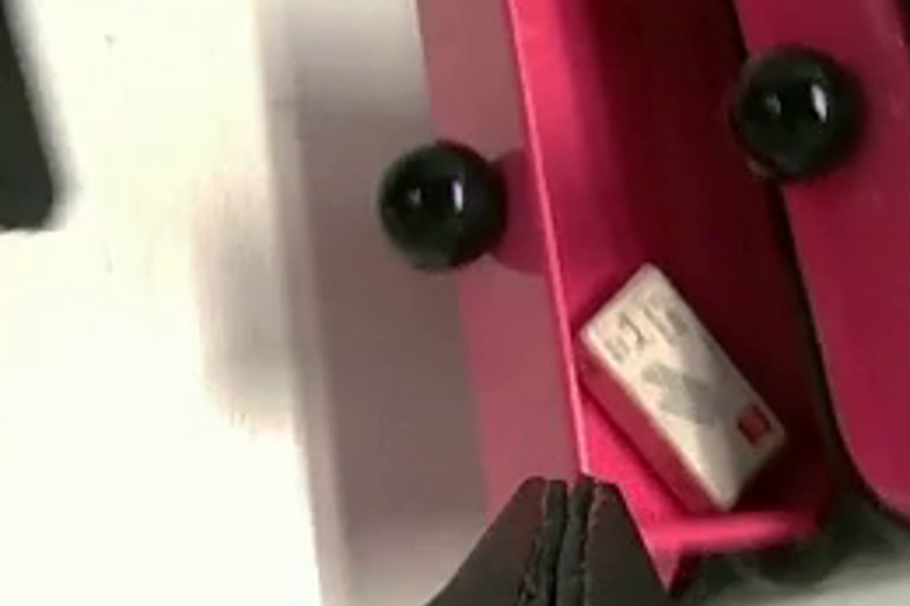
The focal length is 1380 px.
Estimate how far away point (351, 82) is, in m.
0.425
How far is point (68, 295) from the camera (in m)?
0.365
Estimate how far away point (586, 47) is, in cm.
37.4
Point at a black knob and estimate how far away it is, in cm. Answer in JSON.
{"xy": [442, 187], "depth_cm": 30.9}
